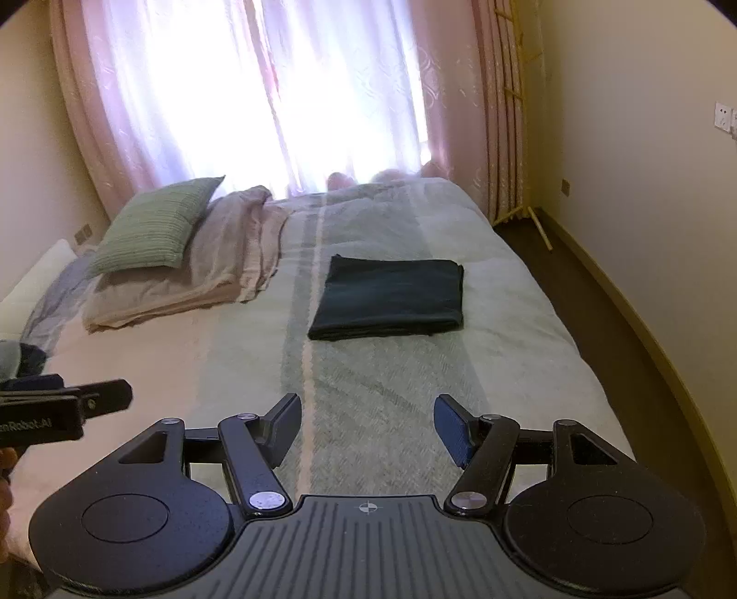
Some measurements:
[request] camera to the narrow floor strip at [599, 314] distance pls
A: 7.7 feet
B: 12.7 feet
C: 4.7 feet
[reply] C: 4.7 feet
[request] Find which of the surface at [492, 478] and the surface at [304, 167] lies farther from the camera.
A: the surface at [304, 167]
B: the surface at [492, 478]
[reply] A: the surface at [304, 167]
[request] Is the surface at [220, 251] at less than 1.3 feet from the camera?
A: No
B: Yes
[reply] A: No
